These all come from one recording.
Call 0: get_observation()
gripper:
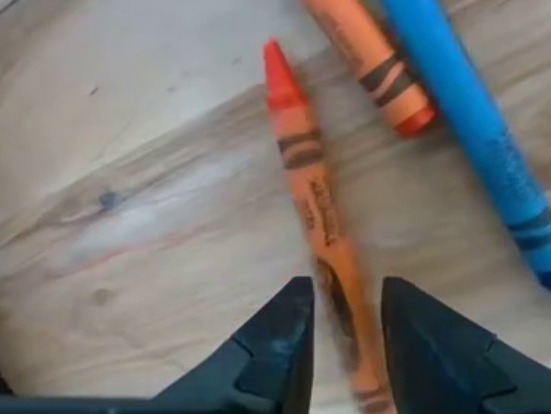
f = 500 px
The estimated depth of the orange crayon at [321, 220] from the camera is 105 mm.
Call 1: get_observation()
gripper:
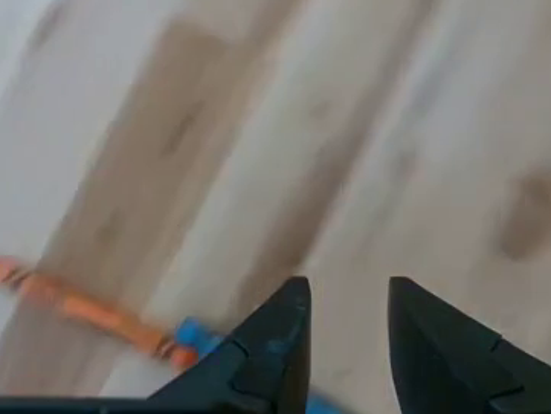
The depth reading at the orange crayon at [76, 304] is 185 mm.
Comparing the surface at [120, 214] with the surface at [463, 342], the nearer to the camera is the surface at [463, 342].
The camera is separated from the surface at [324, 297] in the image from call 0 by 116 mm.
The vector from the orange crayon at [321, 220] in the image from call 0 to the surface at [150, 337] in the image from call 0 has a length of 65 mm.
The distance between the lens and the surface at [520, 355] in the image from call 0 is 66 mm.
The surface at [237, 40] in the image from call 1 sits 184 mm from the camera.
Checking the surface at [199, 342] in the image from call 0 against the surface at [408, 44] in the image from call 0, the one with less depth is the surface at [408, 44] in the image from call 0.
